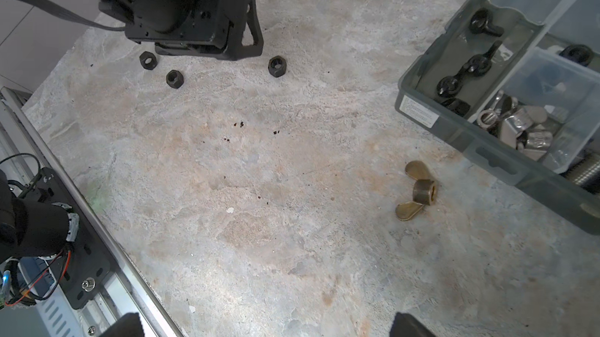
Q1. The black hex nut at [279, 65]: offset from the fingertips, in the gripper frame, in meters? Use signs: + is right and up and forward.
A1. (+0.021, +0.061, +0.299)

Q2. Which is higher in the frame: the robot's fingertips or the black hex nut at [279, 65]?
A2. The black hex nut at [279, 65]

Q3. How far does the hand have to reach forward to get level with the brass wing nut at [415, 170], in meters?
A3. 0.173

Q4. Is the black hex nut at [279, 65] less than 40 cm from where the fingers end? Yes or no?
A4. Yes

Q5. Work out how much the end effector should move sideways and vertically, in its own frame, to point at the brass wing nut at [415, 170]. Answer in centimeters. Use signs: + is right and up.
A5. (+15.5, -2.1)

